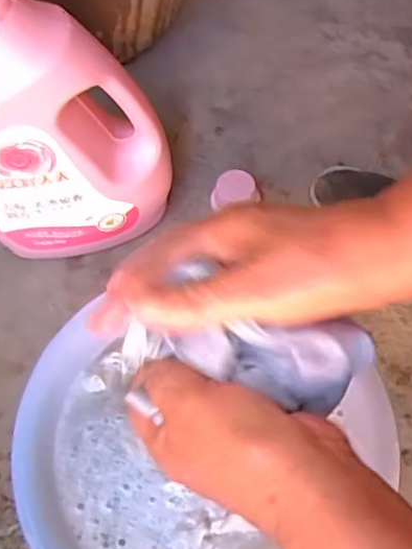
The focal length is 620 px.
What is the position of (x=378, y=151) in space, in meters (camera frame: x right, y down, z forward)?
(0.223, -0.160, 0.802)

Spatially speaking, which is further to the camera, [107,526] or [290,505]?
[107,526]

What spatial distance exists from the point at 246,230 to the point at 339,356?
0.073 meters

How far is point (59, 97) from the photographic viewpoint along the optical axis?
0.540 metres

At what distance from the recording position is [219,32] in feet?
2.997

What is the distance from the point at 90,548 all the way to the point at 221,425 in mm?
341

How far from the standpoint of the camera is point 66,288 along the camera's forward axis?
2.416 feet

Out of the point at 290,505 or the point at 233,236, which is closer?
the point at 290,505

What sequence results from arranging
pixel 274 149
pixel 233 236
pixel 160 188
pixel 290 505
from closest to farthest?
1. pixel 290 505
2. pixel 233 236
3. pixel 160 188
4. pixel 274 149

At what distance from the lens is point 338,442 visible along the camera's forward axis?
0.928 feet

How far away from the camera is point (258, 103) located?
2.778 feet

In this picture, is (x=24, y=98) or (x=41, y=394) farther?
(x=41, y=394)

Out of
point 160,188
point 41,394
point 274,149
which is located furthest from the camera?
point 274,149

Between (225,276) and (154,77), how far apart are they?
0.654 m

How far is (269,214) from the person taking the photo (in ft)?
0.937

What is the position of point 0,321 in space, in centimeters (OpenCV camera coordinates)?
(-24.0, 5.5, 72.1)

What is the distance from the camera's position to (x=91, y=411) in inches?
24.00

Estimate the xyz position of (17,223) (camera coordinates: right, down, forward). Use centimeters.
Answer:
(-20.8, -5.6, 67.5)

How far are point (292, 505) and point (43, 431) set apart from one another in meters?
0.389

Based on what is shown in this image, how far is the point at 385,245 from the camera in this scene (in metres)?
0.263

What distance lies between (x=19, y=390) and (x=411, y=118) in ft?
1.996

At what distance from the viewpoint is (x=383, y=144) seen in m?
0.808

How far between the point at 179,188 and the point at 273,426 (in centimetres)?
55.0
